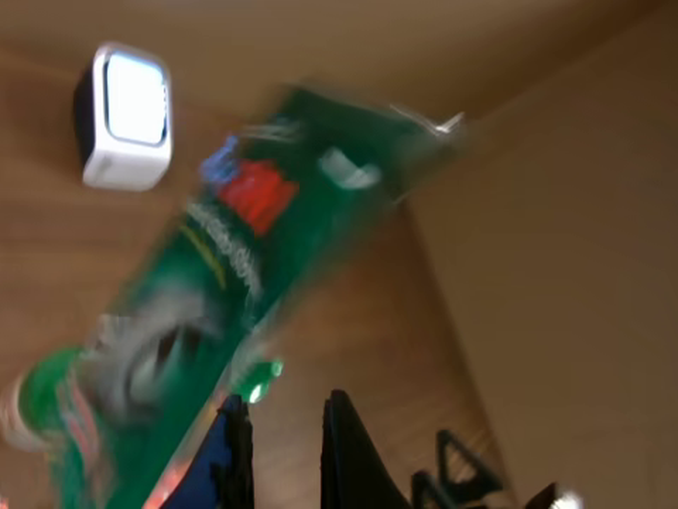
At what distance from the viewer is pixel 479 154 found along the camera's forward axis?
38.89 inches

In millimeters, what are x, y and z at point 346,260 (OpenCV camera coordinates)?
(12, 11, 803)

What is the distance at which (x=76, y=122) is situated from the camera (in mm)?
480

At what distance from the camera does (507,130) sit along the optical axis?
0.955 metres

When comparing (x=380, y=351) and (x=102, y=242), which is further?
(x=380, y=351)

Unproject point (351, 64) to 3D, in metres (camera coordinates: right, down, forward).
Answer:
(0.016, -0.277, 0.673)

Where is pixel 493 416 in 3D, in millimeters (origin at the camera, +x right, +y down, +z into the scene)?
(316, 333, 967)

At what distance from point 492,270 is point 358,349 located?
389 mm

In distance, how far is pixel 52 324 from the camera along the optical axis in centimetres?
39.5

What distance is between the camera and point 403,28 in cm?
63.5

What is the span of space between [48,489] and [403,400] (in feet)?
1.783

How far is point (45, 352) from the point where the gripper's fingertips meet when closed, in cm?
38.5

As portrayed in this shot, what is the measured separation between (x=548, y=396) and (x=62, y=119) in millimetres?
929

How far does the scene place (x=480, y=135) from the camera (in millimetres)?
986

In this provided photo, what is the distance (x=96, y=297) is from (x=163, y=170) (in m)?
0.160

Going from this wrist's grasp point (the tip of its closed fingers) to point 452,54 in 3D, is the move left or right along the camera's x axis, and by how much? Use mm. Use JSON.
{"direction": "right", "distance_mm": 185}

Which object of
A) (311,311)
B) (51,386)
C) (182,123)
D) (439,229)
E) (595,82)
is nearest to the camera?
(51,386)

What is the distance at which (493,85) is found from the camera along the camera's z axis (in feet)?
2.846

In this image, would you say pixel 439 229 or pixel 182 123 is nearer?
pixel 182 123

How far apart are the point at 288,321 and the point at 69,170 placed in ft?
1.082

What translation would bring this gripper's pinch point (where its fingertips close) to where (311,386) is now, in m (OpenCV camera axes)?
(-0.029, 0.144, 0.523)

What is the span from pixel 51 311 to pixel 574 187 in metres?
0.872

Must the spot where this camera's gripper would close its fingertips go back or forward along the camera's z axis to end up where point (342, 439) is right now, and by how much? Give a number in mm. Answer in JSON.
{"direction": "back", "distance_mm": 22}

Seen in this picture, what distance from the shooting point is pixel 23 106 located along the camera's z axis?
0.448 meters

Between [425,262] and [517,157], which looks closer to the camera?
[517,157]

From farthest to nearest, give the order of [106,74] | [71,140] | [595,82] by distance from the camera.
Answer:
[595,82]
[71,140]
[106,74]

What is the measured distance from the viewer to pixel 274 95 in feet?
2.258
